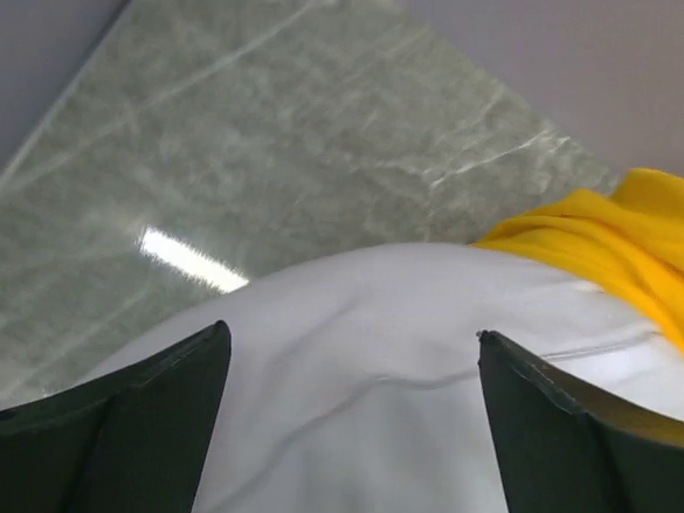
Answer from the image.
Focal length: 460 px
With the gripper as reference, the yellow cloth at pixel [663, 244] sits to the right.
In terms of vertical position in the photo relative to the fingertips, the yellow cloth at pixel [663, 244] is further up.
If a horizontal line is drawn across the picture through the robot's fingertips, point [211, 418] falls below it.
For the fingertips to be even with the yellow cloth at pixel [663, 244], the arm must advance 10 centimetres.
